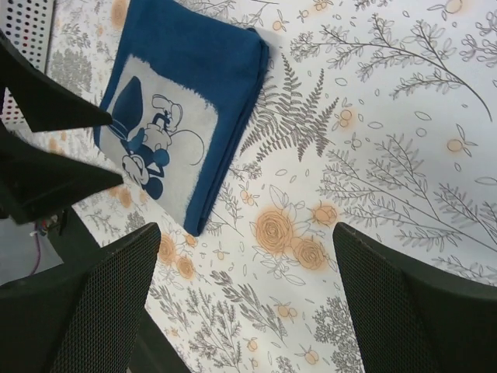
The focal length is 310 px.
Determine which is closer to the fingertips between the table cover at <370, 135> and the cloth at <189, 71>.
table cover

